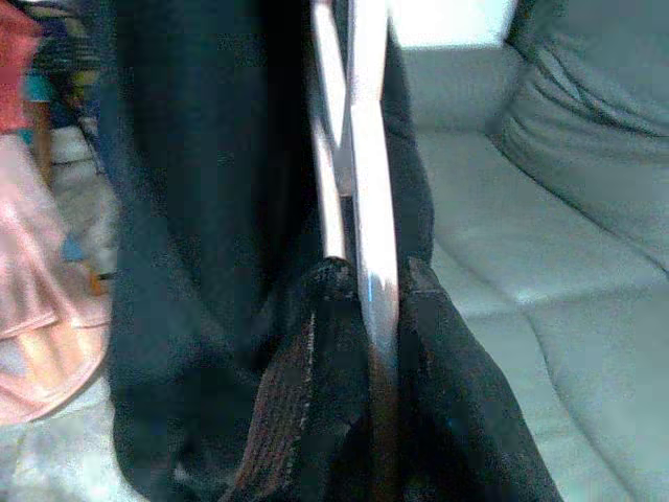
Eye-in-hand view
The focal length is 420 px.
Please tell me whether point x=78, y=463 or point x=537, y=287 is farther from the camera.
point x=78, y=463
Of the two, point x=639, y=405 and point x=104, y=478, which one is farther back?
point x=104, y=478
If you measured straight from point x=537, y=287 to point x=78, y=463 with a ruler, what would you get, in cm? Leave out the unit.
90.1
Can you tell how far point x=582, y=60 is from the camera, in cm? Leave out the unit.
78.5
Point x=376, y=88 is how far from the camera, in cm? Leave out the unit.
7.7
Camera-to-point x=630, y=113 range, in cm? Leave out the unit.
70.5
